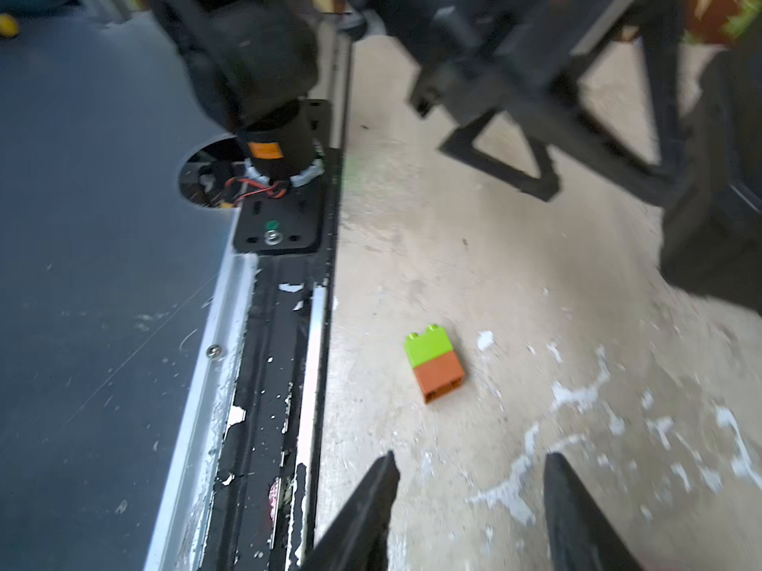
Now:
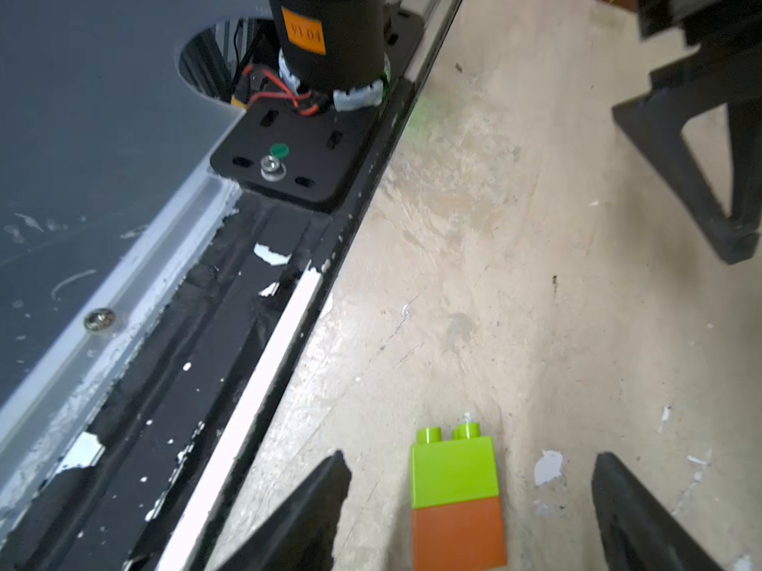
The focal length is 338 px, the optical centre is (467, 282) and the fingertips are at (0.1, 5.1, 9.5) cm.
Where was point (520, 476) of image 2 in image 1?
[470, 348]
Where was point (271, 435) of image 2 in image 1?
[330, 376]
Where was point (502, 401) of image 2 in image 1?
[451, 316]
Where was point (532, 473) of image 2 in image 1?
[476, 345]
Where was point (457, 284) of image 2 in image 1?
[407, 264]
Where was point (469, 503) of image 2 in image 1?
[441, 356]
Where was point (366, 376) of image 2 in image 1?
[371, 330]
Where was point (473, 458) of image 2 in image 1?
[436, 337]
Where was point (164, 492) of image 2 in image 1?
[286, 419]
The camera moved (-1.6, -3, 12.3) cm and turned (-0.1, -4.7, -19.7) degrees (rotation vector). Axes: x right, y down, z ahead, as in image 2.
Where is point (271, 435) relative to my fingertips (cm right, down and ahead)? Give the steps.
In image 1: (330, 376)
Lens distortion: small
Corrected for the turn = (330, 376) rotated by (0.1, 4.7, 19.7) degrees = (338, 327)
Disparity in y = 327 - 435 = -108 px
Pixels from centre = 327 - 282 = 45 px
Depth = (focal length * move down - pixels from centre * move ahead) / disparity = (338 * (-3) - 45 * 12.3) / (-108) = (-1014 - 553.5) / (-108) = -1567.5 / (-108) = 14.5 cm
Right of the camera ~ -8.5 cm
Down from the camera ~ 6.1 cm
Offset = (right, down, depth) - fingertips = (-8.5, 6.1, 14.5) - (0.1, 5.1, 9.5) = (-8.6, 1.0, 5.0) cm
If I closed now, would that point be between the fingertips? no
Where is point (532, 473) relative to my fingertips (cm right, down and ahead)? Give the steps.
In image 1: (476, 345)
Lens distortion: small
Corrected for the turn = (476, 345) rotated by (0.1, 4.7, 19.7) degrees = (482, 349)
Disparity in y = 349 - 473 = -124 px
Pixels from centre = 349 - 282 = 67 px
Depth = (focal length * move down - pixels from centre * move ahead) / disparity = (338 * (-3) - 67 * 12.3) / (-124) = (-1014 - 824.1) / (-124) = -1838.1 / (-124) = 14.8 cm
Right of the camera ~ 2.9 cm
Down from the camera ~ 7.8 cm
Offset = (right, down, depth) - fingertips = (2.9, 7.8, 14.8) - (0.1, 5.1, 9.5) = (2.8, 2.7, 5.3) cm
If I closed now, would that point be between the fingertips? no
